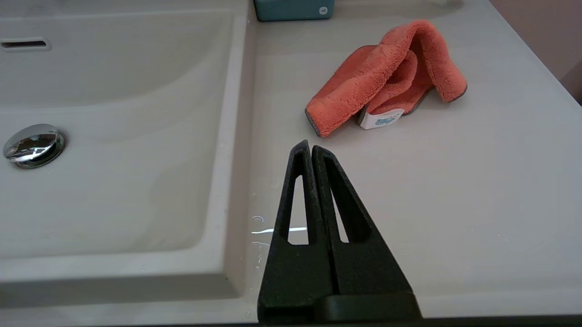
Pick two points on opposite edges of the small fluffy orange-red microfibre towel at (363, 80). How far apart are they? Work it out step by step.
Real span ≈ 14.3 cm
Edge pixels: (316, 94), (449, 56)
Apparent span = √((449 - 316)² + (94 - 56)²) = 138 px
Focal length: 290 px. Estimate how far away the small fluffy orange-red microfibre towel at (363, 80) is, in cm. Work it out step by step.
Depth = focal length × real span / apparent span = 290 × 14.3 / 138 = 30.1 cm
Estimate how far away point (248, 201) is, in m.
0.286
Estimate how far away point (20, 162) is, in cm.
35.6
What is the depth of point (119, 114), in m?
0.418
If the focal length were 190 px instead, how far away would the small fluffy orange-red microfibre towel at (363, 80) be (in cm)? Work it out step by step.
Depth = focal length × real span / apparent span = 190 × 14.3 / 138 = 19.7 cm
